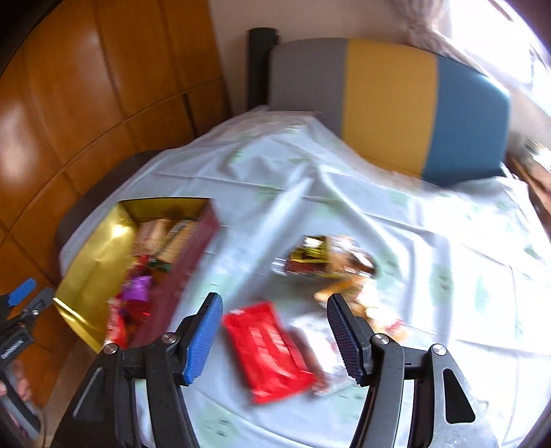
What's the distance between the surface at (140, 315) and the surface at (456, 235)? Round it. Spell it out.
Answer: fifty centimetres
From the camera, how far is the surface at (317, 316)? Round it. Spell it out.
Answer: twenty-two centimetres
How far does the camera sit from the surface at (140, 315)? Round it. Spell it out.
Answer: twenty-one centimetres
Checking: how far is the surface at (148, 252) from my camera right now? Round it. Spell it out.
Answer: thirty centimetres
